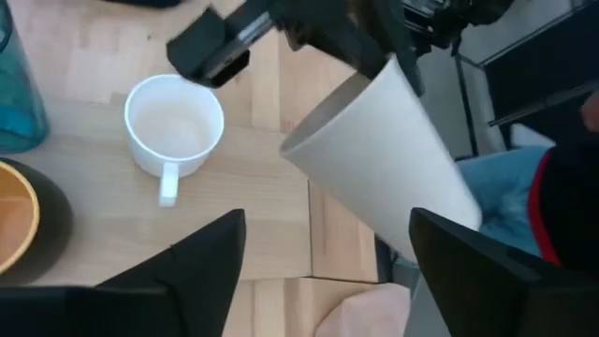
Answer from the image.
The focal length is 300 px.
Out of the white handled mug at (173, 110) and the beige cup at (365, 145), the one positioned farther from the gripper's fingertips is the white handled mug.
Looking at the handle and the teal tumbler, the one lying farther from the gripper's fingertips is the teal tumbler.
